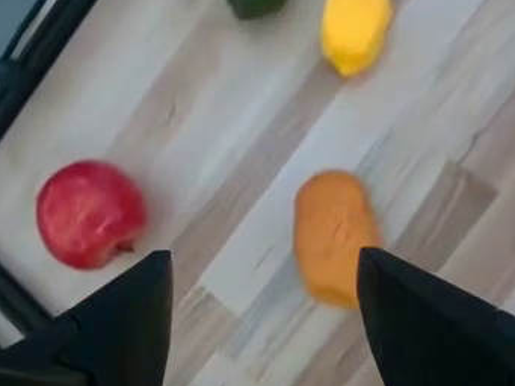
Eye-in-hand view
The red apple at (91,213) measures 79 mm across.
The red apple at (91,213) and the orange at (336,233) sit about 167 mm from each other.
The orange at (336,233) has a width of 55 mm.
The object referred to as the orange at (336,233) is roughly 88 mm long.
